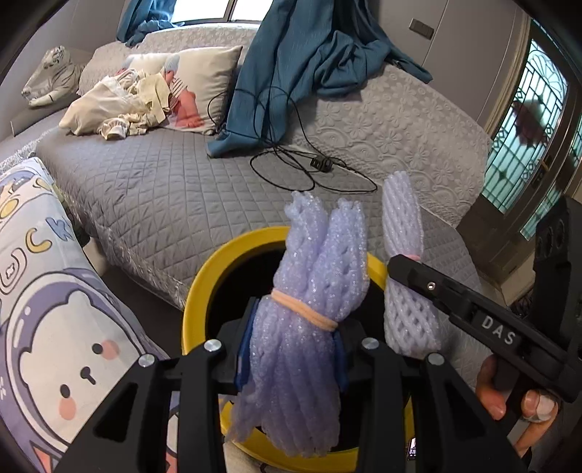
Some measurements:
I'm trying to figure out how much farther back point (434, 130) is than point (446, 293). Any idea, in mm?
Around 513 mm, I think.
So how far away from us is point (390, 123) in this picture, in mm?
Depth: 649 mm.
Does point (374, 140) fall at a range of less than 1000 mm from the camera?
Yep
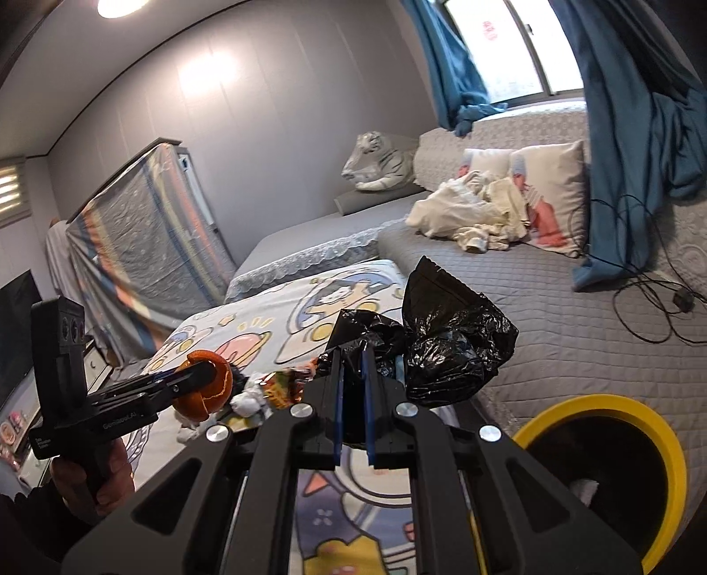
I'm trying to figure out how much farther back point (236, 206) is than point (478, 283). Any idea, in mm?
Around 1564 mm, I think.
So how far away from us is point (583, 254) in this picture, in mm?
Depth: 601 mm.
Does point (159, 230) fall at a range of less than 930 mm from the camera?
Nope
